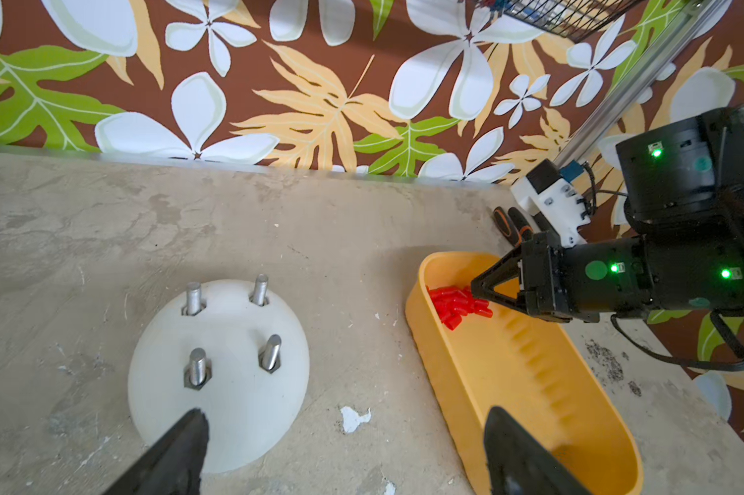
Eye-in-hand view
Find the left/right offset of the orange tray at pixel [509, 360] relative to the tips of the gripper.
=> 7.6 inches to the right
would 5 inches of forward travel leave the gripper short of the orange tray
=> yes
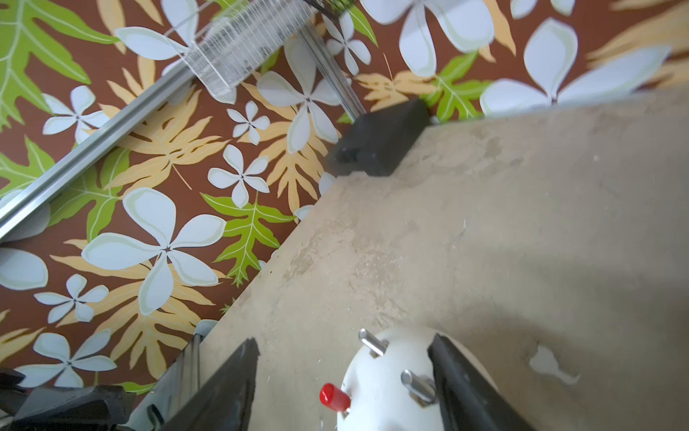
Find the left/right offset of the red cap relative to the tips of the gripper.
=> 0.2 inches to the left
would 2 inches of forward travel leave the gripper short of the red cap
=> no
